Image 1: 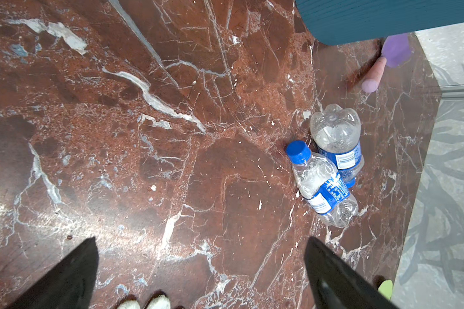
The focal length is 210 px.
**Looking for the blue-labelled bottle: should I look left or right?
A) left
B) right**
B) right

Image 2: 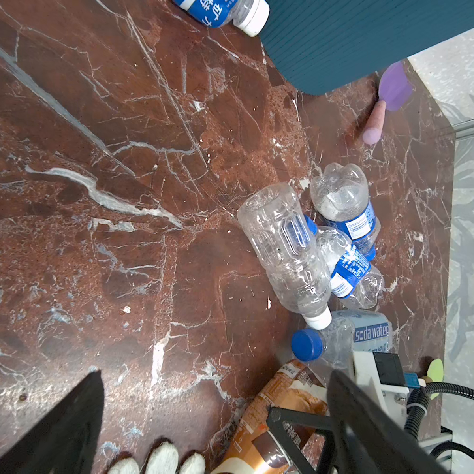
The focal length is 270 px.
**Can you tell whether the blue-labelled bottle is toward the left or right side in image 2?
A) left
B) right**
B) right

